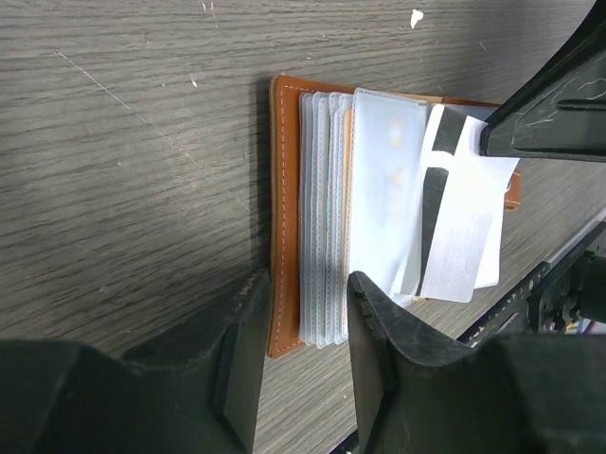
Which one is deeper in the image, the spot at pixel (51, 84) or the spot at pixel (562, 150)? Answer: the spot at pixel (562, 150)
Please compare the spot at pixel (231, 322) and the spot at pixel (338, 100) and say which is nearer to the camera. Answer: the spot at pixel (231, 322)
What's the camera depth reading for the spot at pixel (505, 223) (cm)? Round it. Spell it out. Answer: twenty-eight centimetres
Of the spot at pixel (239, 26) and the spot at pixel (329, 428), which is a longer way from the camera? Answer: the spot at pixel (329, 428)
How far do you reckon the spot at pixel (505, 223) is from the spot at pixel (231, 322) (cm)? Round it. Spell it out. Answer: twenty-five centimetres
